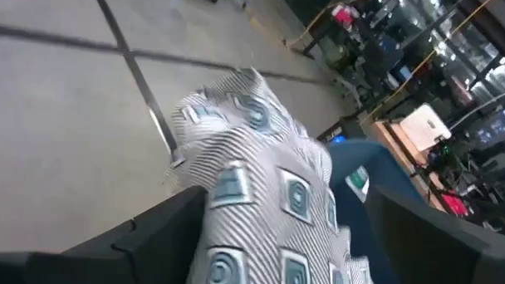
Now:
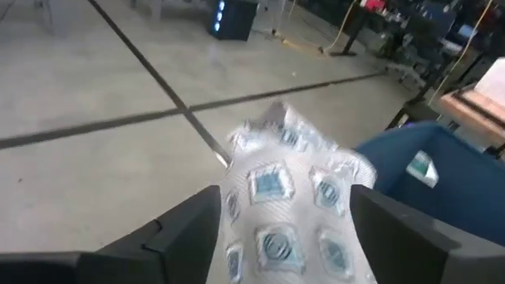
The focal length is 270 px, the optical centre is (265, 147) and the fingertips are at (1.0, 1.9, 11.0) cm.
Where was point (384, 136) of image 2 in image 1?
[340, 145]
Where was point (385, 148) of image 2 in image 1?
[339, 156]
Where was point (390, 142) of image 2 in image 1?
[343, 151]
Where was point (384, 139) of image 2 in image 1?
[338, 148]
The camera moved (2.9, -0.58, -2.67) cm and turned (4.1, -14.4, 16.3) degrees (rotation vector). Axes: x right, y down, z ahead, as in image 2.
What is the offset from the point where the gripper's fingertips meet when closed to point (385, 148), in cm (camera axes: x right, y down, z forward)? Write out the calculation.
Same point in image 1: (339, 156)
Lens distortion: small
With the camera's turn undone = (339, 156) rotated by (-4.1, 14.4, -16.3) degrees = (421, 143)
Disparity in x = 421 - 385 = 36 px
Pixels from centre = 421 - 265 = 156 px
Depth = (focal length * move right - pixels from centre * move ahead) / disparity = (270 * 2.9 - 156 * (-2.67)) / 36 = (783 - (-416.52)) / 36 = 1199.52 / 36 = 33.3 cm
Right of the camera ~ 15.0 cm
Down from the camera ~ 0.1 cm
Offset = (right, down, depth) - fingertips = (15.0, 0.1, 33.3) - (1.0, 1.9, 11.0) = (14.0, -1.8, 22.3) cm
Between the fingers? no
